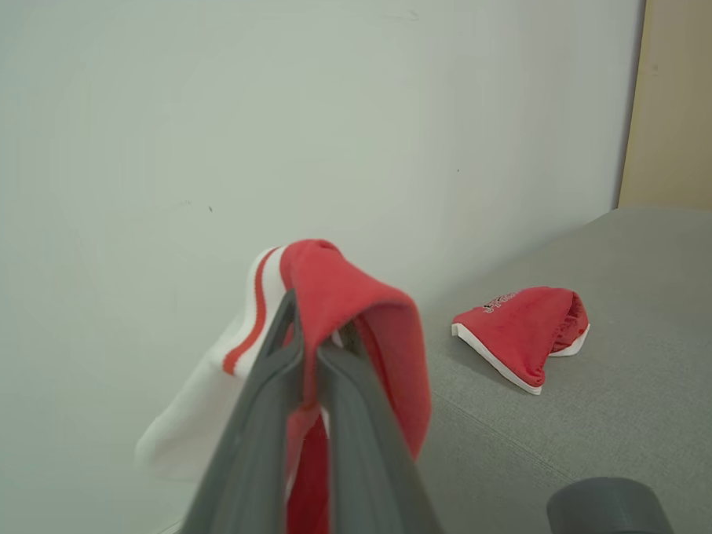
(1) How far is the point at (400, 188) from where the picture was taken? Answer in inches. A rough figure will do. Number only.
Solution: 31
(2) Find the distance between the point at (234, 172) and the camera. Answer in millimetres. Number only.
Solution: 556
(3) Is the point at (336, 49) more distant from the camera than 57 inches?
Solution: nope
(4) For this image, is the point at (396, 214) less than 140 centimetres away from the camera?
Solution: yep
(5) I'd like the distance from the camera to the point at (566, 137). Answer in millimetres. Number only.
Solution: 1177
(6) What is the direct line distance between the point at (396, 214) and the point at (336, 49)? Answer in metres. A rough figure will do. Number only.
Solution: 0.33
